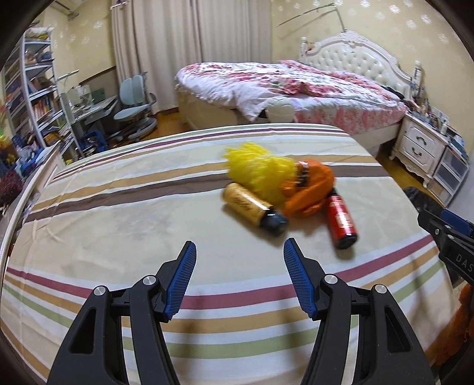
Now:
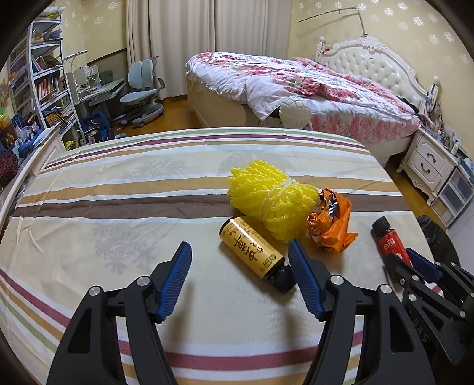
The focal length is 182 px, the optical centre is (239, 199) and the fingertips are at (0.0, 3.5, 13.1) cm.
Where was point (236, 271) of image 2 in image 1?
[237, 223]
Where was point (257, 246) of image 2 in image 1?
[250, 199]
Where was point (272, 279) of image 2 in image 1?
[265, 221]
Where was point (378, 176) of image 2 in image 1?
[355, 151]
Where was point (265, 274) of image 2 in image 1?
[259, 219]
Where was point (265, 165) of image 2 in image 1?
[253, 145]
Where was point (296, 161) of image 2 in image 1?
[281, 146]
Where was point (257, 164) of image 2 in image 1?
[245, 145]
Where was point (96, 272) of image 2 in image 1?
[117, 244]
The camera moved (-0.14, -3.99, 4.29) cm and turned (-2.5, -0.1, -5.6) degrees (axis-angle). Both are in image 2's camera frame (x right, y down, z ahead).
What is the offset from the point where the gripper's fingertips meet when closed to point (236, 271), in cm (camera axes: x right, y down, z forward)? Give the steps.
Match in image 1: (237, 223)
Lens distortion: small
Corrected for the turn = (237, 223) rotated by (2.5, 0.1, 5.6) degrees = (235, 215)
Disparity in y = 215 - 271 = -56 px
Pixels from centre = 215 - 199 = 16 px
Depth = (focal length × move down - pixels from centre × move ahead) / disparity = (182 × (-3.99) - 16 × 4.29) / (-56) = (-726.18 - 68.64) / (-56) = -794.82 / (-56) = 14.2 cm
Right of the camera ≈ -0.2 cm
Down from the camera ≈ 5.9 cm
From the fingertips = (right, down, depth) - fingertips = (-0.2, 5.9, 14.2) - (0.0, 3.5, 13.1) = (-0.2, 2.4, 1.1) cm
Between the fingers? no
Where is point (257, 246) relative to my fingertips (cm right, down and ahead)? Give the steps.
Match in image 1: (250, 199)
Lens distortion: small
Corrected for the turn = (250, 199) rotated by (2.5, 0.1, 5.6) degrees = (251, 192)
Disparity in y = 192 - 246 = -54 px
Pixels from centre = 192 - 199 = -7 px
Depth = (focal length × move down - pixels from centre × move ahead) / disparity = (182 × (-3.99) - (-7) × 4.29) / (-54) = (-726.18 - (-30.03)) / (-54) = -696.15 / (-54) = 12.9 cm
Right of the camera = (x - centre x) × depth / focal length = (257 - 239) × 12.9 / 182 = 1.3 cm
Down from the camera = (y - centre y) × depth / focal length = (246 - 199) × 12.9 / 182 = 3.3 cm
From the fingertips = (right, down, depth) - fingertips = (1.3, 3.3, 12.9) - (0.0, 3.5, 13.1) = (1.3, -0.2, -0.2) cm
Between the fingers? yes
